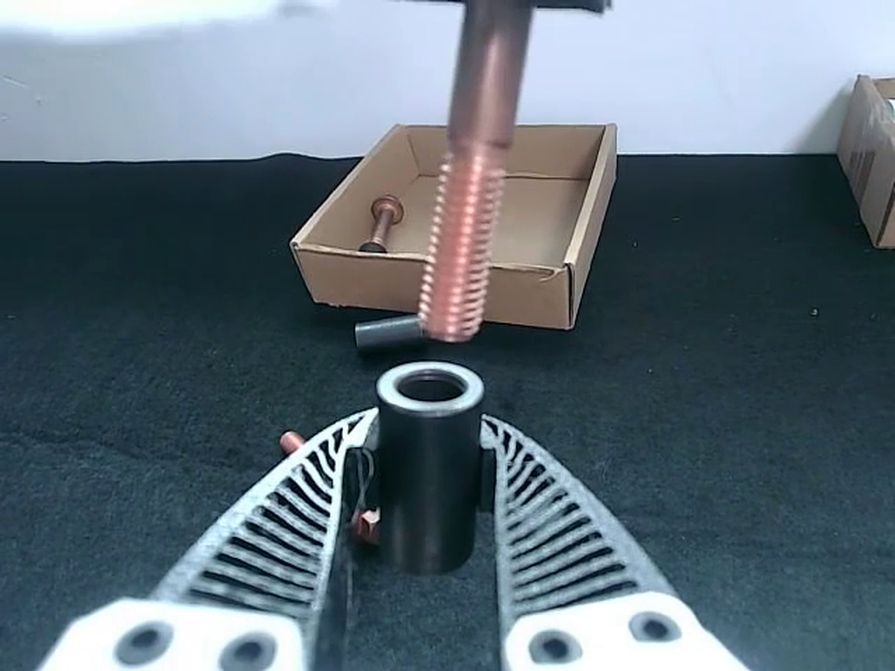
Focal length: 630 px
Measure the width of the dark sleeve from the image. Answer in mm.
=> 20
How much distance lies between the black table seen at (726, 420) and the dark sleeve seen at (428, 489), point to point (mm)?
=> 190
depth check: the dark sleeve vs the black table, which is farther
=> black table
How long is the dark sleeve please (mm)?
=> 41
